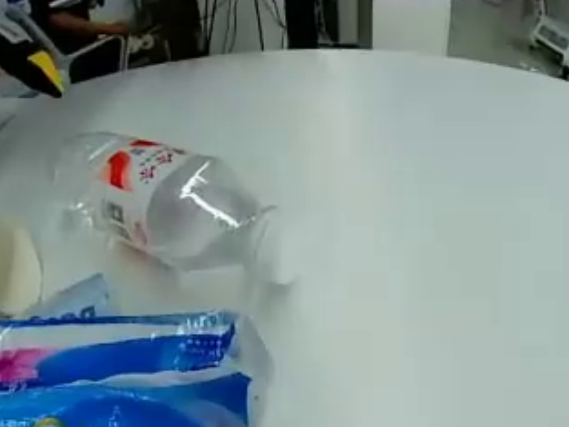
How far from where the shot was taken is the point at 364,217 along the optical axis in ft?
0.755

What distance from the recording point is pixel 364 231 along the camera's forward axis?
221 mm

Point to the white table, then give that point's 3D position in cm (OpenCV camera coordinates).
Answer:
(500, 229), at (13.9, 0.4, 22.0)

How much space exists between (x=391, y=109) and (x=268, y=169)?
14.7cm

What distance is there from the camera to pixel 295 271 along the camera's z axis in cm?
20.0

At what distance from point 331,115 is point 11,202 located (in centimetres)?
29.3

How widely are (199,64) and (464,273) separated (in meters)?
0.421

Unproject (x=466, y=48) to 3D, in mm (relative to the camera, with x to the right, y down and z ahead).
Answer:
(1525, -1450, 2765)

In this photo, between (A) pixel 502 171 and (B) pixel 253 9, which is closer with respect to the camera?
(A) pixel 502 171

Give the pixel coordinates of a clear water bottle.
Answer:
(180,202)

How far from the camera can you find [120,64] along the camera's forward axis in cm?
150.3

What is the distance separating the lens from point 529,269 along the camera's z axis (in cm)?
19.4

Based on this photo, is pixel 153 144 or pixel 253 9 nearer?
pixel 153 144

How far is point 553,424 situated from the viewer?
12.5 centimetres

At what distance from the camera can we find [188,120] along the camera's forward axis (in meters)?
0.344

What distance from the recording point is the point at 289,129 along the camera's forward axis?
0.316 meters

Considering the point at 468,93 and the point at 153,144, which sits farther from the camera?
the point at 468,93

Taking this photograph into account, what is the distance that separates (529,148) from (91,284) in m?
0.360

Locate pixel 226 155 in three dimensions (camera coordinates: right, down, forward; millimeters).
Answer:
(-44, -46, 292)
